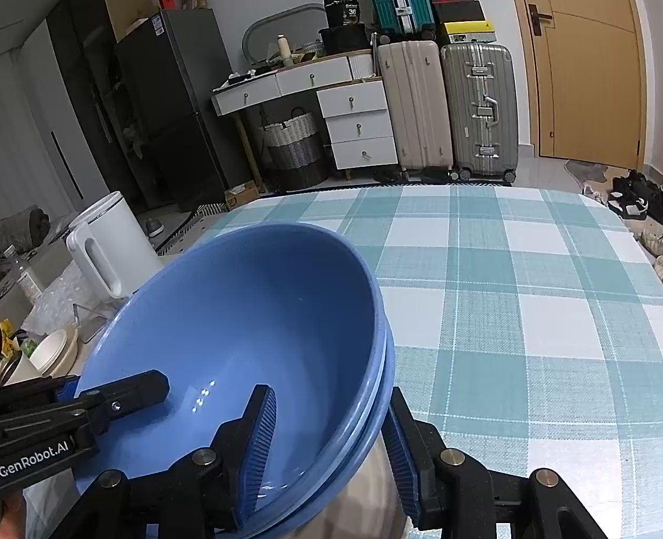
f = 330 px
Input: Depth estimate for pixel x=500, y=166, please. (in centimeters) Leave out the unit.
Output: 147.7
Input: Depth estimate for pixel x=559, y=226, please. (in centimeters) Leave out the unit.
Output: 34.1
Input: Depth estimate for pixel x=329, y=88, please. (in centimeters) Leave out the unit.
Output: 150.3
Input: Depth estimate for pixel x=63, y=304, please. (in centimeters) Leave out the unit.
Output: 60.3
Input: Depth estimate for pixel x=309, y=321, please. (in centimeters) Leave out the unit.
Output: 17.8
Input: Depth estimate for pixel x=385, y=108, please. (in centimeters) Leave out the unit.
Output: 149.3
